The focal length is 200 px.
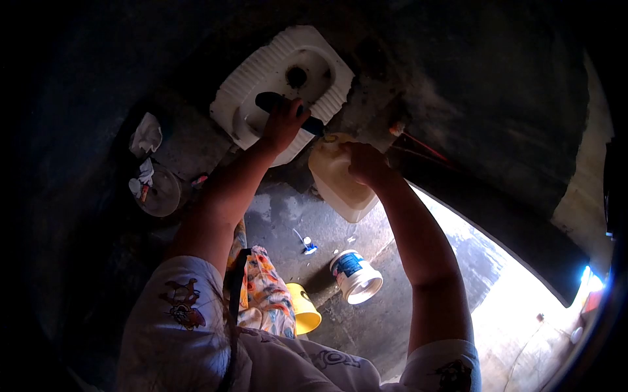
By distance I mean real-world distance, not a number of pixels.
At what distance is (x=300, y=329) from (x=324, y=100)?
1542mm

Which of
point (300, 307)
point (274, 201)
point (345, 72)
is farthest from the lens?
point (300, 307)

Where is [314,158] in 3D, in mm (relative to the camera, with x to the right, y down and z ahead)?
(0, -68, 441)

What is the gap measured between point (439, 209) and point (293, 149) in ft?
4.685

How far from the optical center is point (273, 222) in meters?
1.115

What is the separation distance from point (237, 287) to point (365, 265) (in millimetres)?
1120

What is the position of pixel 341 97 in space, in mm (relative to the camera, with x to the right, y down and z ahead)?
(119, -393, 788)

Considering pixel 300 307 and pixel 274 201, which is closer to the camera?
pixel 274 201

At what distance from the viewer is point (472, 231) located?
1187 mm

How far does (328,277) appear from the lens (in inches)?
60.05

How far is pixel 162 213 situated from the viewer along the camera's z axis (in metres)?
0.670

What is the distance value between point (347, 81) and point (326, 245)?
1.036m

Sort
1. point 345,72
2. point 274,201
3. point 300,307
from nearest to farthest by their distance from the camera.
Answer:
point 345,72 → point 274,201 → point 300,307

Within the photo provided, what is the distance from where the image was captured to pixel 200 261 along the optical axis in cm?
17.9

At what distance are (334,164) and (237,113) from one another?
0.489m

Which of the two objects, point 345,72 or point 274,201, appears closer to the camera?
point 345,72

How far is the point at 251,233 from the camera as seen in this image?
3.585ft

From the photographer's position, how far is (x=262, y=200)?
3.404 ft

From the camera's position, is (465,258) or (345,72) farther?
(465,258)

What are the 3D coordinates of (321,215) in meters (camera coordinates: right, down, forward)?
(0.049, 0.158, 1.220)

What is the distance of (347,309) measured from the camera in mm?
1513

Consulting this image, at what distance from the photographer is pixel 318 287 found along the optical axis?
1.545 metres

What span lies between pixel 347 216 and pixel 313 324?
3.910 feet
